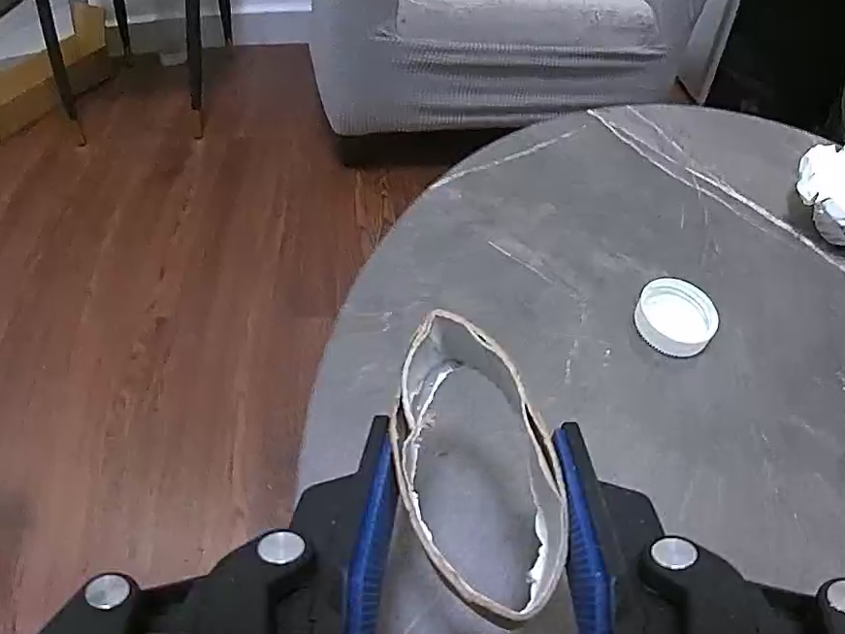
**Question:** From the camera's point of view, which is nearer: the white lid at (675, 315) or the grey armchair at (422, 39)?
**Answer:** The white lid is nearer.

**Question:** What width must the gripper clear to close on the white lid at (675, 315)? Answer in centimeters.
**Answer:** About 3.1 centimeters across.

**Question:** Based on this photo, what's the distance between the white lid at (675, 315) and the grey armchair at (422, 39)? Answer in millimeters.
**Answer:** roughly 800 millimeters

